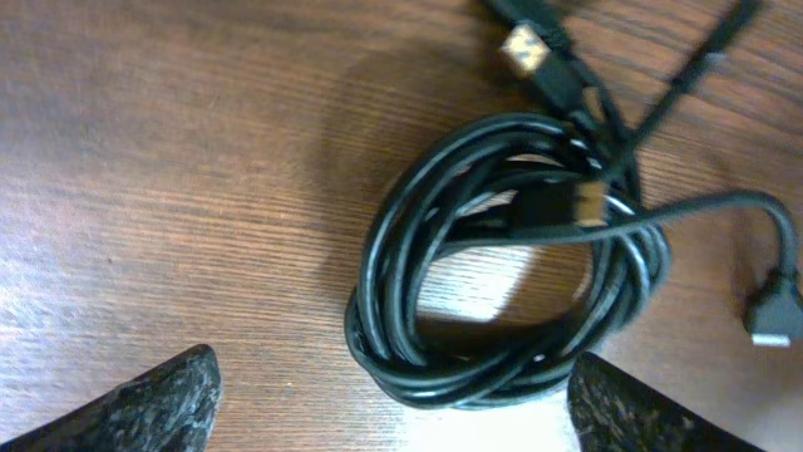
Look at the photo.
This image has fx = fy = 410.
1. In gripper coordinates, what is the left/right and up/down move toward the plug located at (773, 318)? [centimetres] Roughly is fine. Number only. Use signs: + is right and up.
[18, -5]
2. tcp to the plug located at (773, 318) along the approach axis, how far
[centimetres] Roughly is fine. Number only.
9
